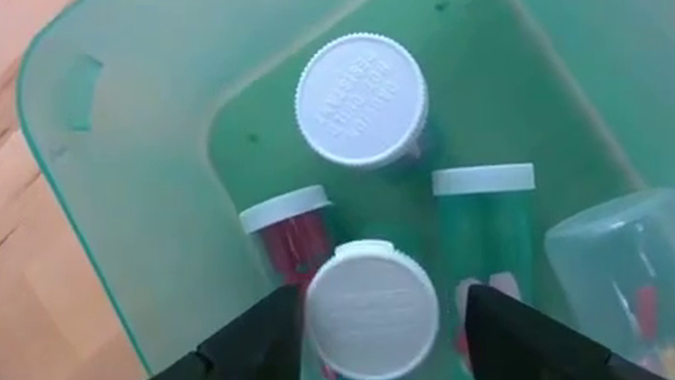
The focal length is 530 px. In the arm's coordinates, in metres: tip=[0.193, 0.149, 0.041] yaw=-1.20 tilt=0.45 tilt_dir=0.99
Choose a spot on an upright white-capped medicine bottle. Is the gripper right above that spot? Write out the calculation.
Upright white-capped medicine bottle: pixel (374, 313)
Where the gripper would land: (395, 311)
Gap right in the image ≈ -0.004 m
Gap up in the image ≈ 0.000 m
Image right, in the arm's axes = (cos(yaw), sin(yaw)) = (cos(-1.20), sin(-1.20)) = (0.362, -0.932)
Image up, in the arm's axes = (-sin(yaw), cos(yaw)) = (0.932, 0.362)
Move = gap right × image right + gap up × image up = -0.004 × (0.362, -0.932) + 0.000 × (0.932, 0.362) = (-0.001, 0.004) m
Target = tip + move = (0.193, 0.149) + (-0.001, 0.004) = (0.192, 0.153) m
Length of the move = √((-0.001)² + 0.004²) = 0.004 m
Lined up (within 0.02 m)? 0.004 < 0.02, so yes
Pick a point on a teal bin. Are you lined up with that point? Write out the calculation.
Teal bin: pixel (99, 166)
Where the gripper would land: (395, 311)
Gap right in the image ≈ -0.126 m
Gap up in the image ≈ 0.042 m
Image right, in the arm's axes = (cos(yaw), sin(yaw)) = (cos(-1.20), sin(-1.20)) = (0.362, -0.932)
Image up, in the arm's axes = (-sin(yaw), cos(yaw)) = (0.932, 0.362)
Move = gap right × image right + gap up × image up = -0.126 × (0.362, -0.932) + 0.042 × (0.932, 0.362) = (-0.006, 0.133) m
Target = tip + move = (0.193, 0.149) + (-0.006, 0.133) = (0.187, 0.282) m
Length of the move = √((-0.006)² + 0.133²) = 0.133 m
Lined up (within 0.02 m)? 0.133 ≥ 0.02, so no
